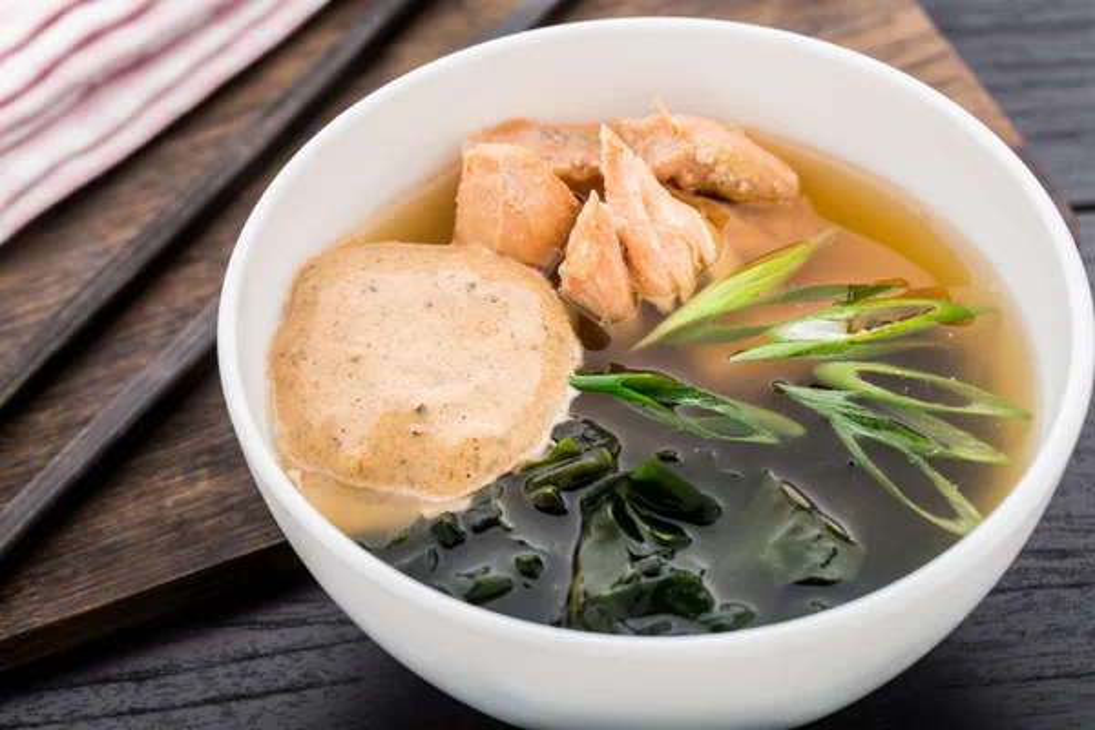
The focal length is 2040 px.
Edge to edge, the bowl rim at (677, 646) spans 13.5 centimeters.
